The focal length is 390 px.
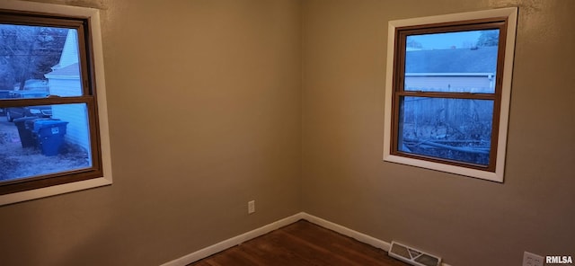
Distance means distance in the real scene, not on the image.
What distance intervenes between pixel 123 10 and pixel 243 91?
1.15 m

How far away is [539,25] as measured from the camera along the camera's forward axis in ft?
7.86

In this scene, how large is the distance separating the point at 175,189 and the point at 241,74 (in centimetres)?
110

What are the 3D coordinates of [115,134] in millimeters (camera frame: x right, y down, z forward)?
(-1180, 9, 2658)

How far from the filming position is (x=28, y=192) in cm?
235

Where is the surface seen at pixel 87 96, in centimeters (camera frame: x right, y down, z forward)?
(-131, -24, 254)

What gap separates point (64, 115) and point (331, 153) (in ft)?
7.38

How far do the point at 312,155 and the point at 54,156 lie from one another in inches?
88.6

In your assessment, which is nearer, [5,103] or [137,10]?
[5,103]

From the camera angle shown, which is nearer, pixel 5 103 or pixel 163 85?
pixel 5 103

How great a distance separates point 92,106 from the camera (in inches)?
101

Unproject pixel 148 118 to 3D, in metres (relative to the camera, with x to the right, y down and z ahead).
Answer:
(-1.01, -0.11, 2.81)

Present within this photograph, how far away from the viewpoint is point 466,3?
8.77 feet

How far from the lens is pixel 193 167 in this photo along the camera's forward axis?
3.12 meters

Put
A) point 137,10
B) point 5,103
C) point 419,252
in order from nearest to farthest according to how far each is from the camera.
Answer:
point 5,103 → point 137,10 → point 419,252

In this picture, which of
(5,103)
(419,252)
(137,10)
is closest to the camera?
(5,103)

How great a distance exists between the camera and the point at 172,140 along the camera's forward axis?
296 centimetres

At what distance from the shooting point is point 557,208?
8.05ft

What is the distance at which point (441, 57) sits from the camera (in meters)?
2.90

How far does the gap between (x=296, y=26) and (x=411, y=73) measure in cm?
124

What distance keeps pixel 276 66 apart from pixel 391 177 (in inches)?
56.5

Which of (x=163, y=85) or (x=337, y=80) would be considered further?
(x=337, y=80)

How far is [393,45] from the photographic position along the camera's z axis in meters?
3.10
